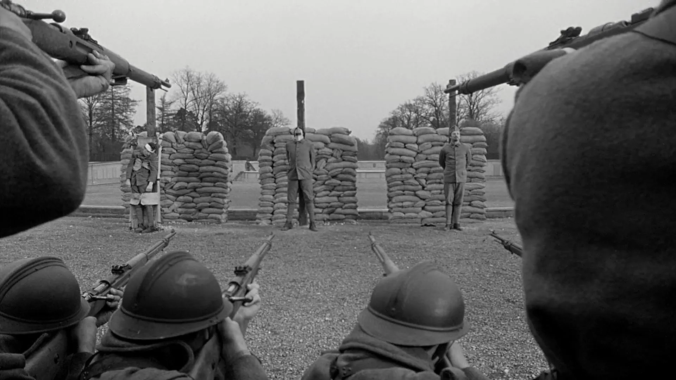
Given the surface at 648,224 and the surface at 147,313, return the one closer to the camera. The surface at 648,224 sits closer.
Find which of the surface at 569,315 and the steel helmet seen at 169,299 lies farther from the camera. The steel helmet seen at 169,299 lies farther out.
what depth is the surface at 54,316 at Roughly 1.33 meters.
